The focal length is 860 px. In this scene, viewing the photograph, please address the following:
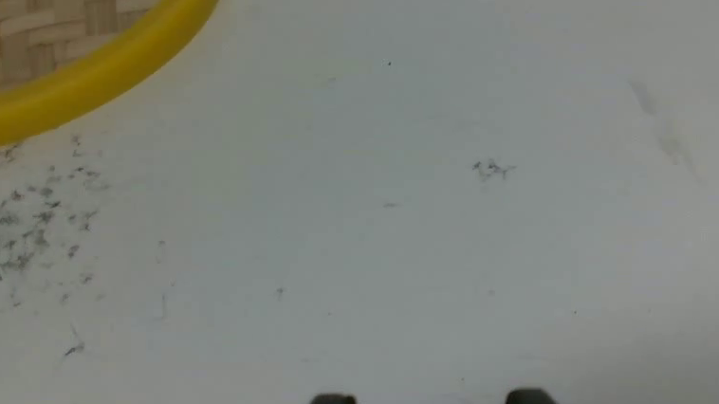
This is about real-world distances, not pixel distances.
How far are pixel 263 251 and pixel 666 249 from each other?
5.61 inches

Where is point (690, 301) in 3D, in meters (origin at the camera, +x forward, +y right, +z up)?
(0.262, 0.102, -0.031)

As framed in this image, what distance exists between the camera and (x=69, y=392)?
29.1cm

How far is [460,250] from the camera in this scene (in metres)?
0.30

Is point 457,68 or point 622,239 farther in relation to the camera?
point 457,68

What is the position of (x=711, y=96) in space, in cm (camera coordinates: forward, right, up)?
(32.9, 13.6, 4.1)

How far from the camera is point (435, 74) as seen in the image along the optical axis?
37.9 cm

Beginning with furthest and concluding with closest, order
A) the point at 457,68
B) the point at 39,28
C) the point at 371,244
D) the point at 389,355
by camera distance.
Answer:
the point at 39,28 > the point at 457,68 > the point at 371,244 > the point at 389,355

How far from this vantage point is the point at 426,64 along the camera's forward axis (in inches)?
15.22

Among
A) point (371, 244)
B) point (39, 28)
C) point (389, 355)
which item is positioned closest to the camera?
point (389, 355)

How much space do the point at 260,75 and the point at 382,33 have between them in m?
0.06

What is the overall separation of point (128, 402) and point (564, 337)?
142 millimetres

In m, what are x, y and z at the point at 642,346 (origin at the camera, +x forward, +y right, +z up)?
(0.254, 0.085, -0.043)

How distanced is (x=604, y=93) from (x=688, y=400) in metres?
0.15

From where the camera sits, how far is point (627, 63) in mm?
355

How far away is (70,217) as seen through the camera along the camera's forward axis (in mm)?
360

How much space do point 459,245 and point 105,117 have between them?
19.7cm

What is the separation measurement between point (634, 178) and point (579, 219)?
2.8 centimetres

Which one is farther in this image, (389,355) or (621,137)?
(621,137)

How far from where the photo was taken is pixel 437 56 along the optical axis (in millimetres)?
389

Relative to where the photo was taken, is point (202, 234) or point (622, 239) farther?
point (202, 234)

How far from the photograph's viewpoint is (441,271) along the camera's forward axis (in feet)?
0.96

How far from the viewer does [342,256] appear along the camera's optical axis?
1.013 ft
